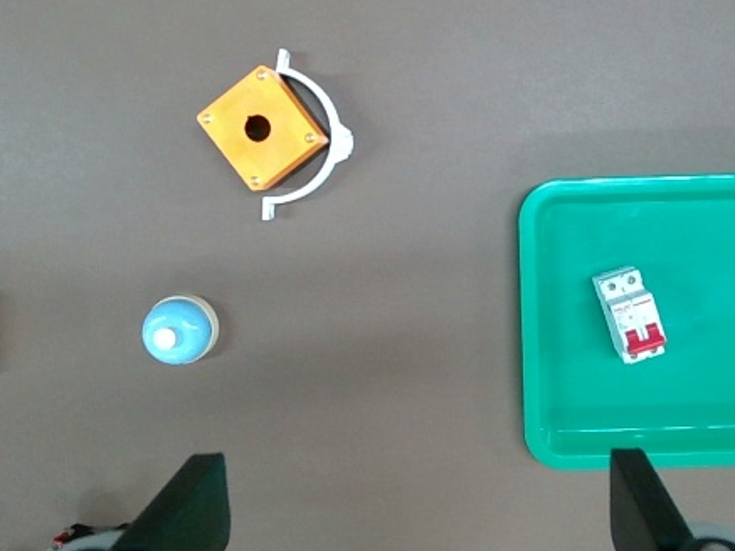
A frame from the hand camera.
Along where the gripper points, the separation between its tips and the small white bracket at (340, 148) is 42.6 centimetres.
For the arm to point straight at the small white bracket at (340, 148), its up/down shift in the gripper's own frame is 8.0 centimetres up.
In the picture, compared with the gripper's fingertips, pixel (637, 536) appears lower.
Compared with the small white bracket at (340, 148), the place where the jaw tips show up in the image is lower.
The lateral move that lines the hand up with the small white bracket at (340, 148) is 9.2 centimetres to the left.
